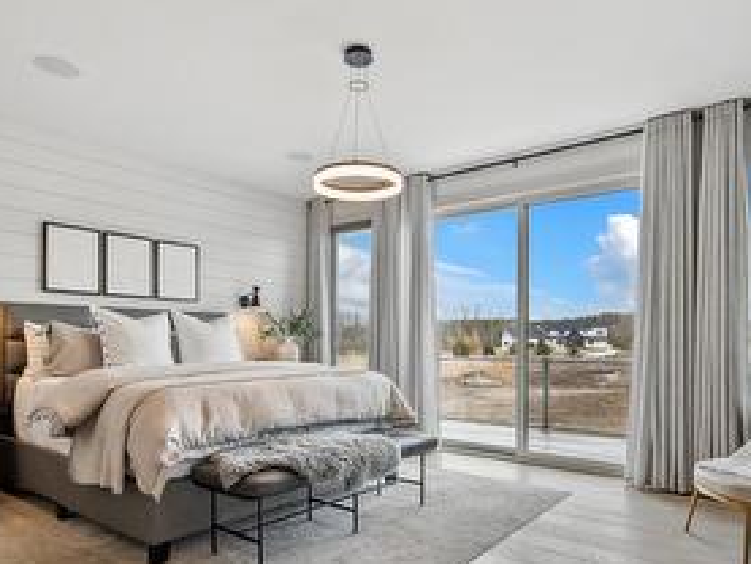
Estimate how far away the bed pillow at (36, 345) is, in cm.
390.6
